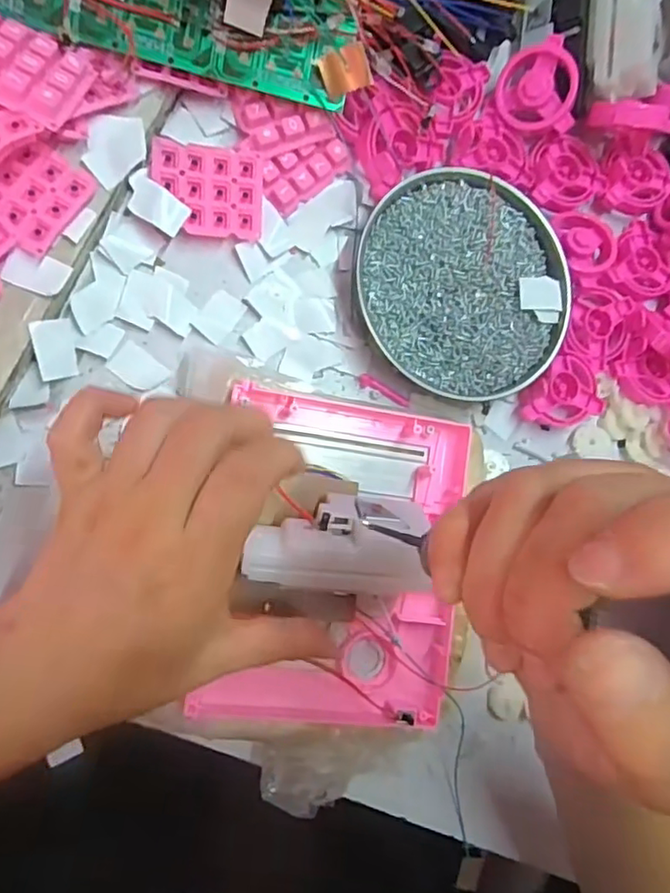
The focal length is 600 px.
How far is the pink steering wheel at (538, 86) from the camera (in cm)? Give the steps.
Edges: (549, 36), (549, 132)
True size ≈ 6.0 cm
Size in the image = 132 − 36 = 96 px
Distance = focal length × true size / size in the image = 600 × 6.0 / 96 = 37.5 cm
